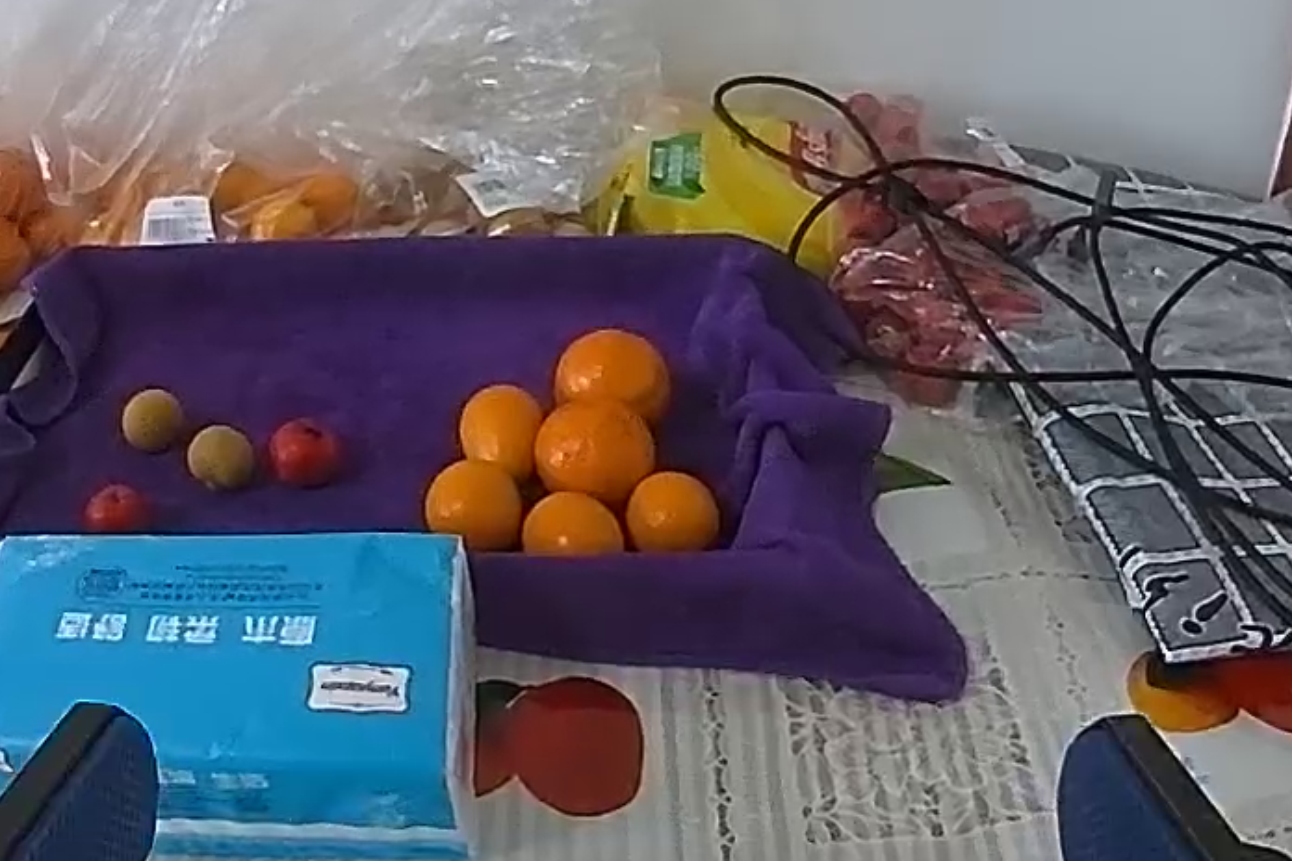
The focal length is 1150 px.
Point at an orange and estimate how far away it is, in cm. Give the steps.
Location: (591, 449)
Edges: (536, 432), (655, 464)
Size in the image = √((655 − 536)² + (464 − 432)²) = 123 px
Physical size ≈ 4.4 cm
Distance from the camera = focal length × physical size ÷ size in the image = 1150 × 4.4 ÷ 123 = 41.1 cm
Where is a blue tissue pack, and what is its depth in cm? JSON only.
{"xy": [292, 676], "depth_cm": 29.0}
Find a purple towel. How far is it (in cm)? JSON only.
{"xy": [375, 340], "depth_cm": 50.8}
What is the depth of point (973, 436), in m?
0.45
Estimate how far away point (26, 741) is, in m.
0.27
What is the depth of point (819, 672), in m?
0.36
